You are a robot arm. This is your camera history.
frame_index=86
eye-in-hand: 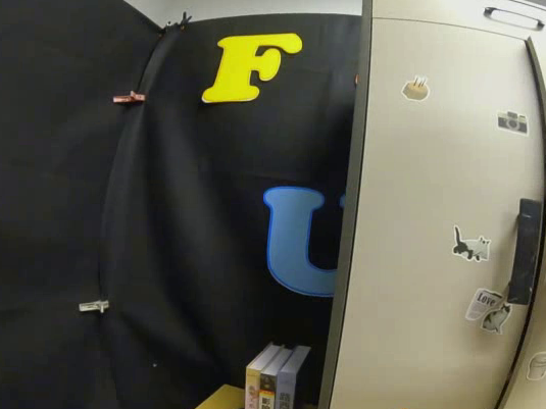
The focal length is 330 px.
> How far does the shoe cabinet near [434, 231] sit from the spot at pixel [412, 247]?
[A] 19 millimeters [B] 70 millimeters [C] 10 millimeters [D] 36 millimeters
D
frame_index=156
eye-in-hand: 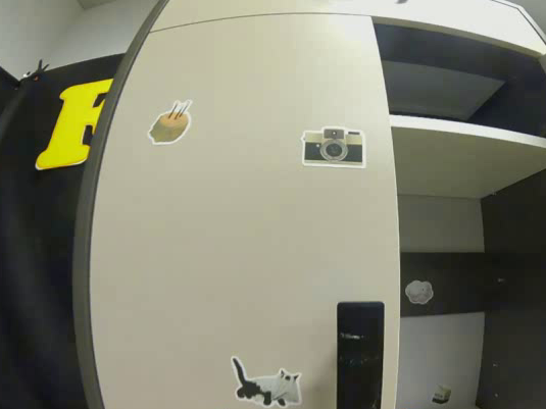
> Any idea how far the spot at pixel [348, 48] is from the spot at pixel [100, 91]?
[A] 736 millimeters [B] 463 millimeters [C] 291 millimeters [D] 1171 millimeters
A
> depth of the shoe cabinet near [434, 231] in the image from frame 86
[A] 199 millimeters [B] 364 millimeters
B
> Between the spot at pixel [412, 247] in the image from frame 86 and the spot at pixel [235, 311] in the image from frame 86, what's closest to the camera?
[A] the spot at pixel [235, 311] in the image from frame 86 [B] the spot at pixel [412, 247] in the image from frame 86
B
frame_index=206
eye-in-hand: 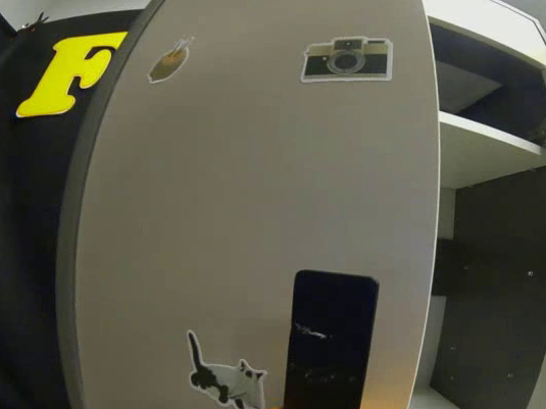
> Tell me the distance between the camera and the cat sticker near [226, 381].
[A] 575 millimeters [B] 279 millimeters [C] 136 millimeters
C
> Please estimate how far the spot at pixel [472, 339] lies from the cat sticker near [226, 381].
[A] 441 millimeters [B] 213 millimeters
A
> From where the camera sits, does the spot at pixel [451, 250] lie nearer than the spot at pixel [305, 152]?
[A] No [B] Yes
A
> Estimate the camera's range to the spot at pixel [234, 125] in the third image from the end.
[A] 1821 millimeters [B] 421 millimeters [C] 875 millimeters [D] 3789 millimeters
C
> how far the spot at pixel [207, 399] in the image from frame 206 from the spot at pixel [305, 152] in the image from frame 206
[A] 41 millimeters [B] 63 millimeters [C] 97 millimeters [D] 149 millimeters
D
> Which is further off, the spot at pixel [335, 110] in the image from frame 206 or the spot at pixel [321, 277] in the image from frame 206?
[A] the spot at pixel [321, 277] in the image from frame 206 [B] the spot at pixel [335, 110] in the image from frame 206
B
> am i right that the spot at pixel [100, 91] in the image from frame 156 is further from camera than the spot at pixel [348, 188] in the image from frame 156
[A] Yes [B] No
A
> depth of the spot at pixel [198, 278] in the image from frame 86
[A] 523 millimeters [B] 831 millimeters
B
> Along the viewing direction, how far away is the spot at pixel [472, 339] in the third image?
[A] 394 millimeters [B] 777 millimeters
A
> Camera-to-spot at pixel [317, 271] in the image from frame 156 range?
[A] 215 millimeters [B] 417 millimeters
A
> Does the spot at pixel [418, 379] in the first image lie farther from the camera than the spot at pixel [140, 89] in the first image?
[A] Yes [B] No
B
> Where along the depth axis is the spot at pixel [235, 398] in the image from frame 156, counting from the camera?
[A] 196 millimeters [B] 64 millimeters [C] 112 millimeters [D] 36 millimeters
A
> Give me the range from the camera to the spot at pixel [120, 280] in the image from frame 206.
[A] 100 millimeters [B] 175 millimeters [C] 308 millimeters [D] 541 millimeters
B
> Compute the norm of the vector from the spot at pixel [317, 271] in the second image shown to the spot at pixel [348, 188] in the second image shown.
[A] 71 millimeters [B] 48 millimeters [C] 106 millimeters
A
